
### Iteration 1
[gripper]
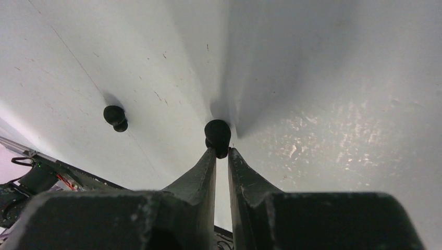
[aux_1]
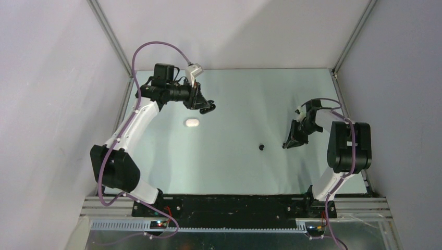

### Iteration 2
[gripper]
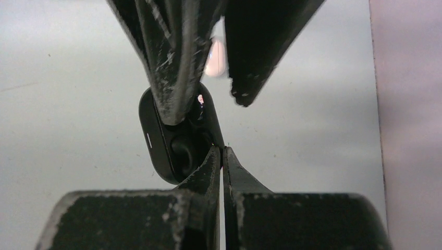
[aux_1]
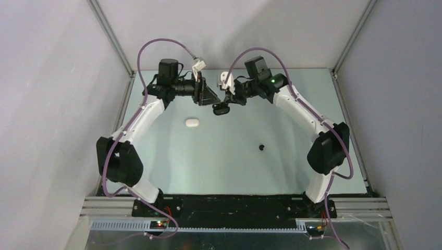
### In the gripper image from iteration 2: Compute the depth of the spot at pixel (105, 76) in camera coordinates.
The spot at pixel (105, 76) has a depth from the camera of 0.352 metres.

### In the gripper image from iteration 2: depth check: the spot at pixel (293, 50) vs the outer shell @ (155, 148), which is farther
Ranking the spot at pixel (293, 50) and the outer shell @ (155, 148) by depth, the farther comes out as the spot at pixel (293, 50).

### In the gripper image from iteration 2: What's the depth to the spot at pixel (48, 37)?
The spot at pixel (48, 37) lies at roughly 0.339 metres from the camera.

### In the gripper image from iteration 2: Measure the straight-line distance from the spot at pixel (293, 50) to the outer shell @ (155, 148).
The straight-line distance between the spot at pixel (293, 50) and the outer shell @ (155, 148) is 0.389 metres.

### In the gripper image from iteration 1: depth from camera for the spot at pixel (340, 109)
The depth of the spot at pixel (340, 109) is 0.100 metres.

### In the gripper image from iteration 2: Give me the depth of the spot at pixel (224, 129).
The range from the camera to the spot at pixel (224, 129) is 0.390 metres.

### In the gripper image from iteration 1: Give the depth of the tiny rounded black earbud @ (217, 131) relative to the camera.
The distance between the lens and the tiny rounded black earbud @ (217, 131) is 0.142 metres.

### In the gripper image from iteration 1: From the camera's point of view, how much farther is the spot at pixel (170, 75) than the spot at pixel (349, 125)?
Along the depth axis, the spot at pixel (170, 75) lies beyond the spot at pixel (349, 125) by 0.030 metres.

